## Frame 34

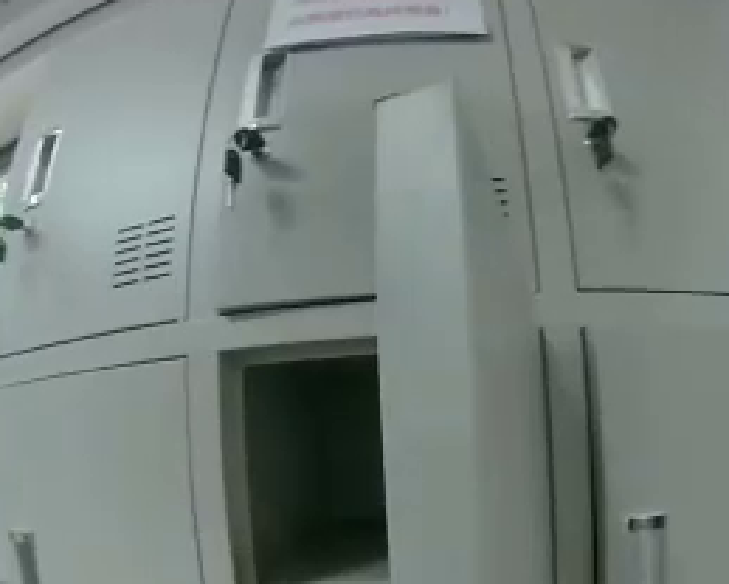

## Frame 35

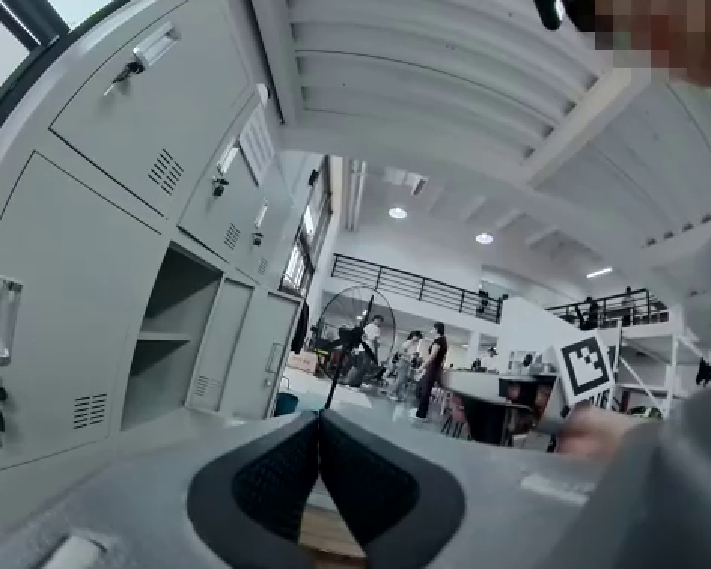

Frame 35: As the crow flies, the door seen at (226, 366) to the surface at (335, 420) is 63 centimetres.
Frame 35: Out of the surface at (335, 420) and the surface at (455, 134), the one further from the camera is the surface at (455, 134).
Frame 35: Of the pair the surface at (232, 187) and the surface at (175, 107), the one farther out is the surface at (232, 187).
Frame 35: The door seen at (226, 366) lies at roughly 57 centimetres from the camera.
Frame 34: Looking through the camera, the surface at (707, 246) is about 31 centimetres away.
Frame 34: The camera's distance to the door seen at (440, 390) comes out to 10 centimetres.
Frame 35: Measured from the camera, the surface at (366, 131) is 156 centimetres away.
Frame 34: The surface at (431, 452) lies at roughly 9 centimetres from the camera.
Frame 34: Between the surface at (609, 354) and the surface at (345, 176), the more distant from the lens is the surface at (345, 176).
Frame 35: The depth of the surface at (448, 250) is 659 centimetres.
